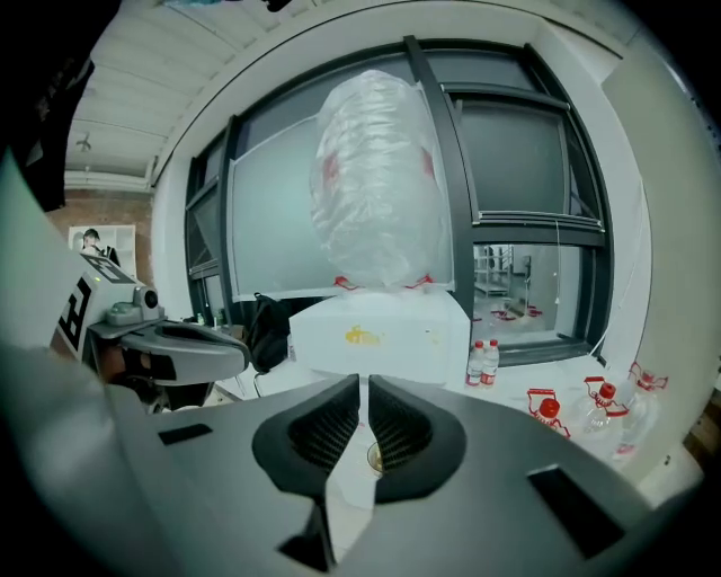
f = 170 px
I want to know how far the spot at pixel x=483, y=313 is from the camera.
123 cm
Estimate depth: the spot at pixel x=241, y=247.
124 cm
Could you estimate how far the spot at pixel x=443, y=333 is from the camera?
23 cm
